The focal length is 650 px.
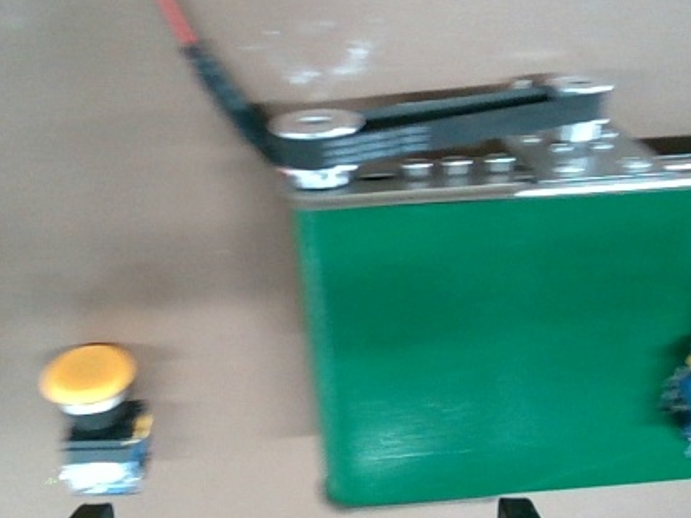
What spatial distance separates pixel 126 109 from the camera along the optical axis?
0.27m

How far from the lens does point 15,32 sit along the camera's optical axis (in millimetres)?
254

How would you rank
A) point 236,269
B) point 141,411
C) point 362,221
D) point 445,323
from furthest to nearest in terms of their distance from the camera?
point 141,411
point 236,269
point 445,323
point 362,221

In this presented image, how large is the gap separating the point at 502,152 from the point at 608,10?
83mm

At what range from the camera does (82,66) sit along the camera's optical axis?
261mm

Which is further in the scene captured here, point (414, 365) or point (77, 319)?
point (77, 319)

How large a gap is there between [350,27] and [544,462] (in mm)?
203

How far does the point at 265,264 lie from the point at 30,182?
4.28 inches

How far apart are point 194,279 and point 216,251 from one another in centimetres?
1.9

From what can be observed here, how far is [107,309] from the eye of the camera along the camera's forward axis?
12.51 inches

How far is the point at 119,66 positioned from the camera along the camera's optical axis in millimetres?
262

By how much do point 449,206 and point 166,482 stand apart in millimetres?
255

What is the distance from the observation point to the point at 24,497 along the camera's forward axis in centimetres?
37.7

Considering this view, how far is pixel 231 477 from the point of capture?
0.38 meters

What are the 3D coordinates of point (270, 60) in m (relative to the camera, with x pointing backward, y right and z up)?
(-0.264, -0.030, 0.080)

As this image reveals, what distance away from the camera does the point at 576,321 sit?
250 millimetres

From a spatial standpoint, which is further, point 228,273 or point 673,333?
point 228,273

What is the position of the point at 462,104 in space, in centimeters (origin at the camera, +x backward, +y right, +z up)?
(-23.8, 4.3, 5.7)

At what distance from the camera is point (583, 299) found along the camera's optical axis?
24.5 cm

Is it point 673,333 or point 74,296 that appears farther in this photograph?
point 74,296

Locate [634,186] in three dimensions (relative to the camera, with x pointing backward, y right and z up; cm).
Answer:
(-22.4, 10.1, 2.5)

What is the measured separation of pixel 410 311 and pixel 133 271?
0.464ft

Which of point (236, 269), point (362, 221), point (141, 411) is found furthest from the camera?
point (141, 411)
